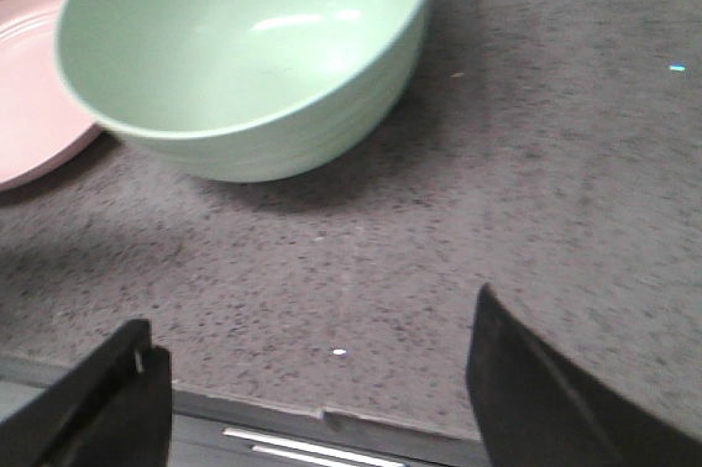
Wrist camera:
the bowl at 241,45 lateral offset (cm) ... 4.5 to the left
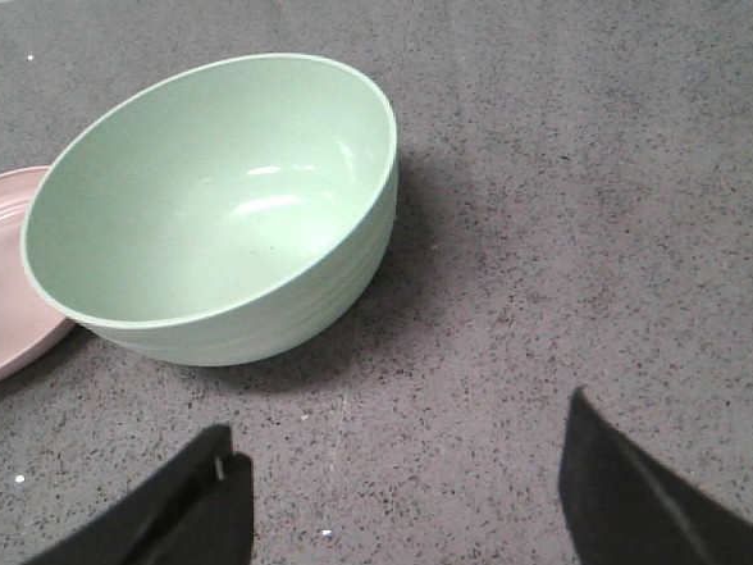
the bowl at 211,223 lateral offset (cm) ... 12.0 to the left
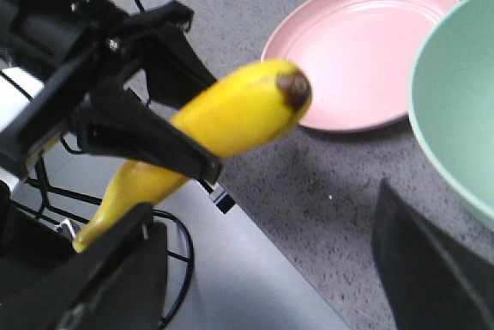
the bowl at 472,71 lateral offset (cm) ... 14.5 to the right
